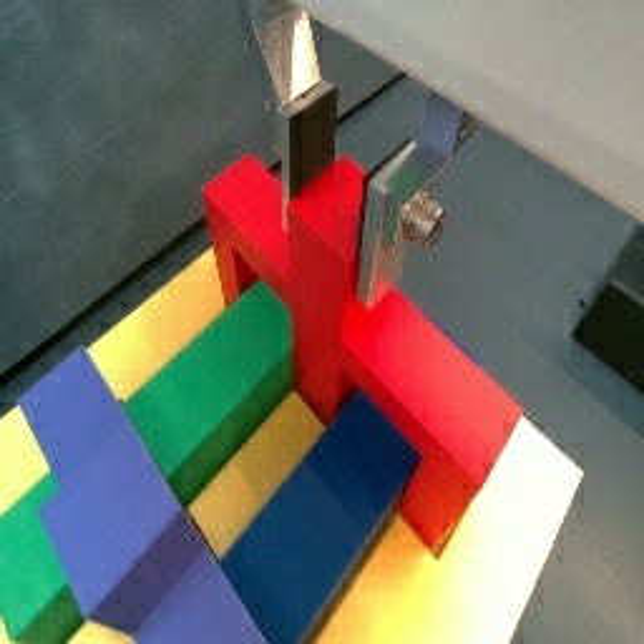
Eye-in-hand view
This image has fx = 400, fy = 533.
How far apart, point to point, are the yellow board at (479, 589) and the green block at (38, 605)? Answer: About 174 millimeters.
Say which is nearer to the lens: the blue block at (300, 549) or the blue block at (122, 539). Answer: The blue block at (122, 539).
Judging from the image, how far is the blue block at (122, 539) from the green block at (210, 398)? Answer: About 76 millimeters.
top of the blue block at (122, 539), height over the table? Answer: About 129 millimeters.
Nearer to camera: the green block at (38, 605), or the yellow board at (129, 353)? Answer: The green block.
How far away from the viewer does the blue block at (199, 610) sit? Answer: About 128 millimeters.
